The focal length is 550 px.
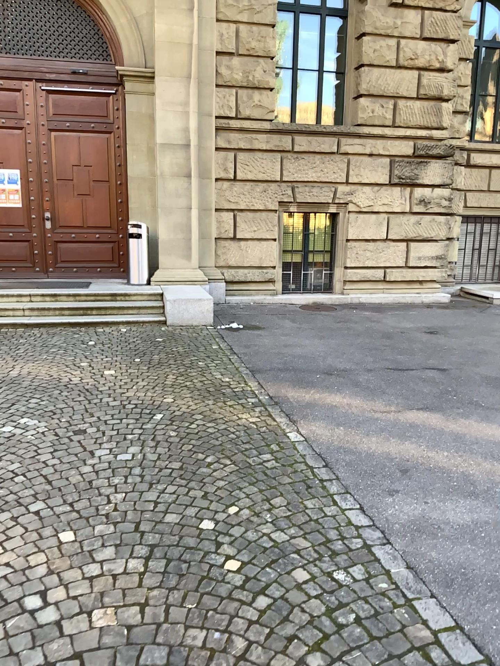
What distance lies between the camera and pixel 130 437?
4.03 m

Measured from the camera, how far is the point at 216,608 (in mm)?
2336

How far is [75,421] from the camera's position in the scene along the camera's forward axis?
4.27 metres

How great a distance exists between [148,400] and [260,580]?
246 cm

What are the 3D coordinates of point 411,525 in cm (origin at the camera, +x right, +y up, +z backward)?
(87, -107, -297)

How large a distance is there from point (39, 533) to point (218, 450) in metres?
1.35

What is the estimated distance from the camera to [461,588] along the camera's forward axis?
249 cm

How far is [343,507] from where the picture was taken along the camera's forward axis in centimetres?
315

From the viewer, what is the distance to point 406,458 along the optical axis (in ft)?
12.4

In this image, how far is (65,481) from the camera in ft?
11.1

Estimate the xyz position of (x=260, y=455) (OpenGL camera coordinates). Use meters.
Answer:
(0.08, -0.89, -3.80)

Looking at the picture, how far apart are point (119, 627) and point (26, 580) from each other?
56 cm

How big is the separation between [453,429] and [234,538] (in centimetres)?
220

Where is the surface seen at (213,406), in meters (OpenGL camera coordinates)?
(-0.30, -0.68, -4.66)

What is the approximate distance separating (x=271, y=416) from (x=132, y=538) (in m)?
1.85

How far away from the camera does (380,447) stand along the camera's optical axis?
3938 millimetres

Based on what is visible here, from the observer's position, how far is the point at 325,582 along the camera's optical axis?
2.51 meters
